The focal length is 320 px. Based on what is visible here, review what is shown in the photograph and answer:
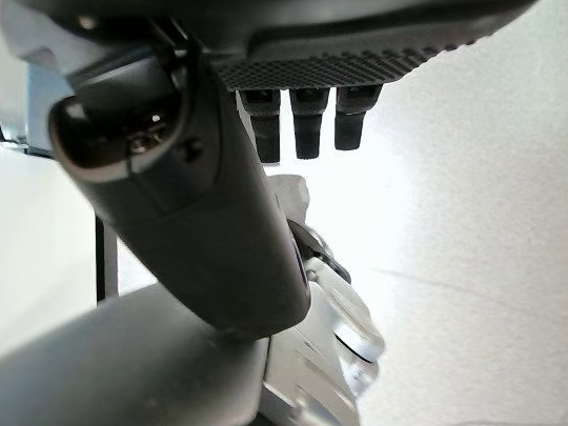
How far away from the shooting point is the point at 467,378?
573 mm

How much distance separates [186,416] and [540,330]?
70.0 centimetres

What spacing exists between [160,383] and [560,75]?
0.789 metres

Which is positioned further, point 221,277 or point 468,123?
point 468,123

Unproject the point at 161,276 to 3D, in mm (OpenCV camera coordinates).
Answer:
(-27, 14, 69)

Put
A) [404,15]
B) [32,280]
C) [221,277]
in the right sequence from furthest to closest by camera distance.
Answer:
1. [32,280]
2. [221,277]
3. [404,15]

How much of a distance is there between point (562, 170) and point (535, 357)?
33.5cm

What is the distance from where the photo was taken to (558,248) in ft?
1.857

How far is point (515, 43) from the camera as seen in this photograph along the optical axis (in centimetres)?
59.6

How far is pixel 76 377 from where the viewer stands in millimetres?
77

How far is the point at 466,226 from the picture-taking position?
0.587 metres

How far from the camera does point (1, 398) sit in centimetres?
7.0

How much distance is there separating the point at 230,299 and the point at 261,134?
0.275 feet

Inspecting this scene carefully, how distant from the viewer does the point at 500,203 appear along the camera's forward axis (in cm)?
58.2

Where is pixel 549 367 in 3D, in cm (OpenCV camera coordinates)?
(46.9, 27.4, 55.7)

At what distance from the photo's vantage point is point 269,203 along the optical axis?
0.236ft

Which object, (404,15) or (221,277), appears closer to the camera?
(404,15)

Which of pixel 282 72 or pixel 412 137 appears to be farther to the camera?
pixel 412 137

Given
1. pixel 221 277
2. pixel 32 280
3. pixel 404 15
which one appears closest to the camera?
pixel 404 15

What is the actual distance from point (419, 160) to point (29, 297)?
68.6 cm

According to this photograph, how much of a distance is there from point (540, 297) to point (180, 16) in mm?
723

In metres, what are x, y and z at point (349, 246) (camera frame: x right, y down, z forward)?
(0.128, 0.066, 0.620)

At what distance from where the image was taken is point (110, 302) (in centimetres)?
11.0
